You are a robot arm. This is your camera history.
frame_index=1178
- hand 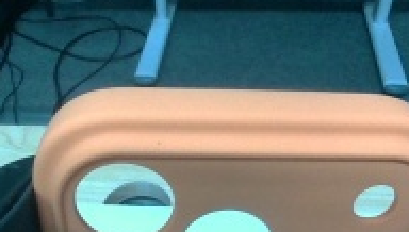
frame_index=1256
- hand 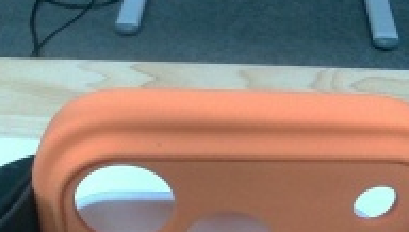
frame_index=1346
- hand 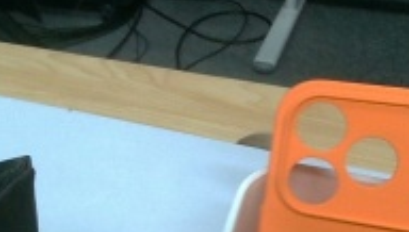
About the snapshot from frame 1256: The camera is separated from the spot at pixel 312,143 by 7 cm.
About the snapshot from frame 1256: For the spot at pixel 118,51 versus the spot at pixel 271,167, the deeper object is the spot at pixel 118,51.
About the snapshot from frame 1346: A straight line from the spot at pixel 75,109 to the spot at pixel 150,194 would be 14 cm long.
